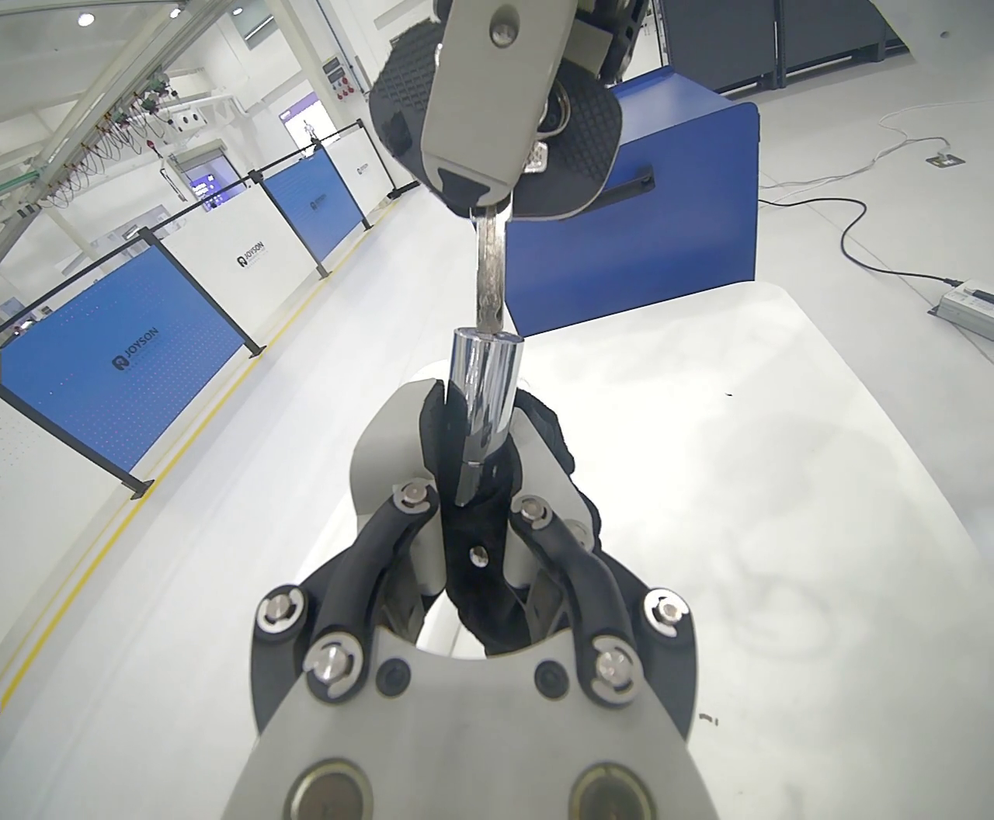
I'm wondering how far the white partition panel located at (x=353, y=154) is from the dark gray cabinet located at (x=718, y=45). Somewhere around 4.419 m.
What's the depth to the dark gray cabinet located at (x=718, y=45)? Close to 2.710 m.
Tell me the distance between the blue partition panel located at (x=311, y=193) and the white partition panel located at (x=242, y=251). Straight line: 1.421 m.
